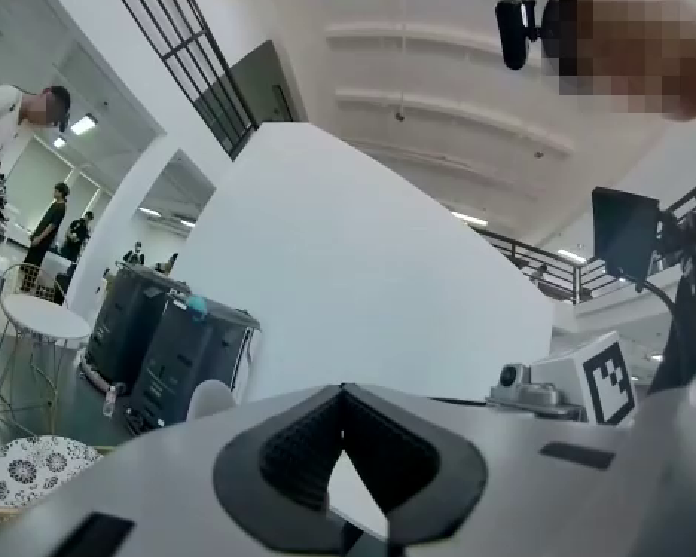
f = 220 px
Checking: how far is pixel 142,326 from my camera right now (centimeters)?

Approx. 139 centimeters

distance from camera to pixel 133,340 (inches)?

Approx. 52 inches

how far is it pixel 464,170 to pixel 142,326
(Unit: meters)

Approx. 6.63 meters

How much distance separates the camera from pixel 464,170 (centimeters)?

Approx. 498 centimeters

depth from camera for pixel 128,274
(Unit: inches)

Approx. 55 inches

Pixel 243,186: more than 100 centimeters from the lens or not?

Yes

